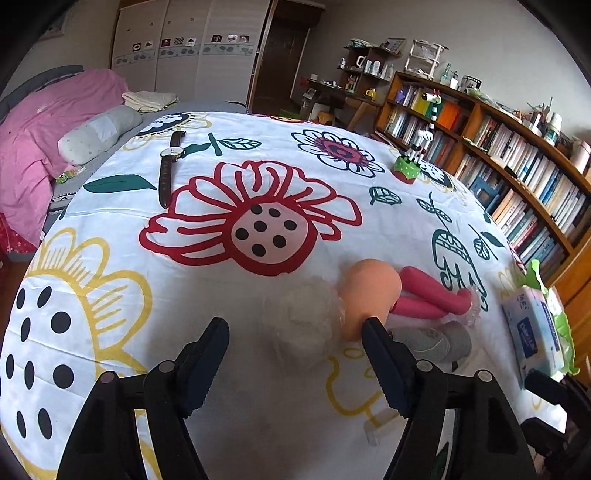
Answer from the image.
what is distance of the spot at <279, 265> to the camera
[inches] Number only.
6.4
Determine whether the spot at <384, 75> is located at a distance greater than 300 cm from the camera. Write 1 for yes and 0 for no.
0
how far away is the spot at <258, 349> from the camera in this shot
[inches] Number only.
4.8
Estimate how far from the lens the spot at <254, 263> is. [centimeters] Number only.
15.9
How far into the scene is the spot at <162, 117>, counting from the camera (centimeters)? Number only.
32.4
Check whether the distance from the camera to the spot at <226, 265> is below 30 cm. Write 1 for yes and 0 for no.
1
